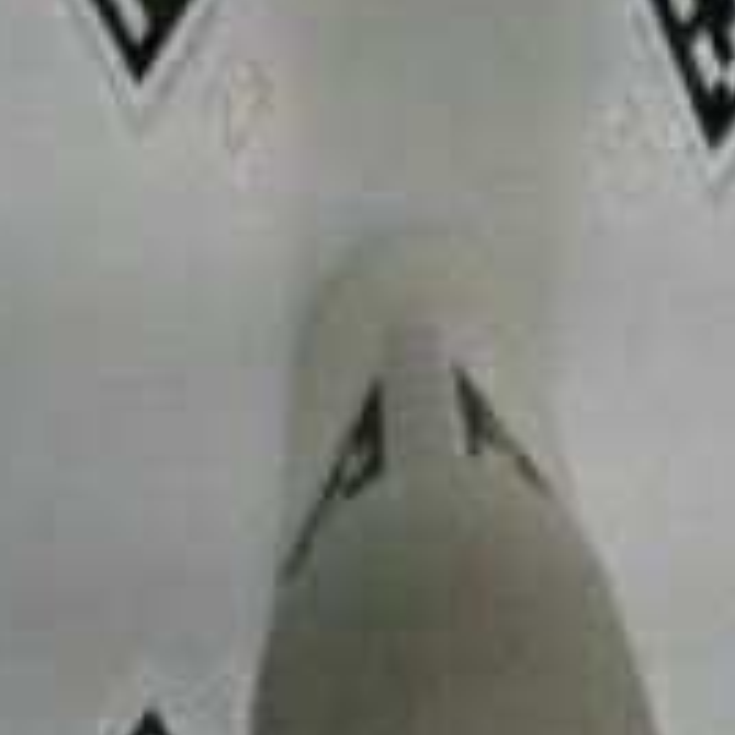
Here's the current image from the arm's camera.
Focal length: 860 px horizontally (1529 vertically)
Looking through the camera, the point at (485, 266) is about 13.7 cm away.
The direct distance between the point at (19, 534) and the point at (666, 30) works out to 11.4 cm.
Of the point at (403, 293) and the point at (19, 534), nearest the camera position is the point at (403, 293).
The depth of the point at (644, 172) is 13.8 cm.
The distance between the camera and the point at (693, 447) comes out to 14.7 cm.
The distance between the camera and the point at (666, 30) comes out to 13.4 cm.
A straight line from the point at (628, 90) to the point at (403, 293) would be 4.3 cm long.
